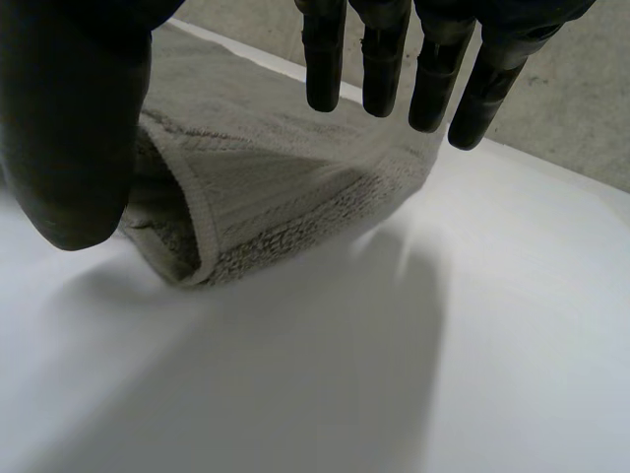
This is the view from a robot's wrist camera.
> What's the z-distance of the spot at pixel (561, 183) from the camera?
~552 mm
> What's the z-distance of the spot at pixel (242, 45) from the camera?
~740 mm
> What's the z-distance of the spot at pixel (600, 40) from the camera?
~565 mm
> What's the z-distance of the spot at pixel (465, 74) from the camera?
~645 mm
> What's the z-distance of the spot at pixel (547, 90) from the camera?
~611 mm
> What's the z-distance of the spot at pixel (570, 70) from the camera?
~591 mm
